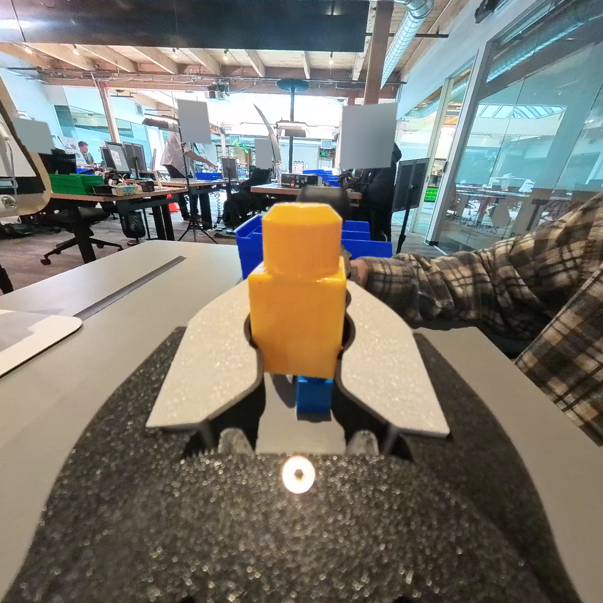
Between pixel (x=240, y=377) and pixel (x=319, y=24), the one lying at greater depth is pixel (x=319, y=24).
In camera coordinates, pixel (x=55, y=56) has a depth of 4.99 metres.
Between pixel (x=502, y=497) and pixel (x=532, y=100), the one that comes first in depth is pixel (x=502, y=497).
